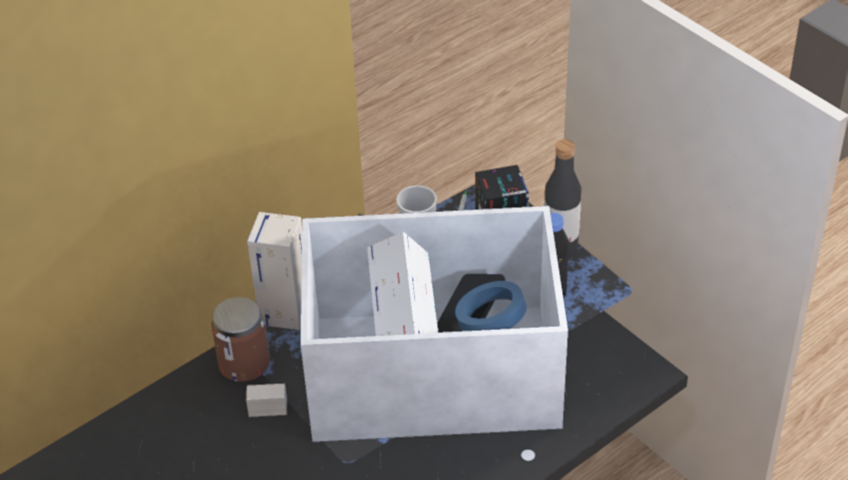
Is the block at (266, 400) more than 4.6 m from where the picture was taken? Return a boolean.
False

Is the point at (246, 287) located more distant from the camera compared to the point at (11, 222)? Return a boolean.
True

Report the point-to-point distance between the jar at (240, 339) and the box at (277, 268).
0.13 m.

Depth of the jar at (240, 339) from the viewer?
2.39 m.

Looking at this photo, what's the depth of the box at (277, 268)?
2.45 m.

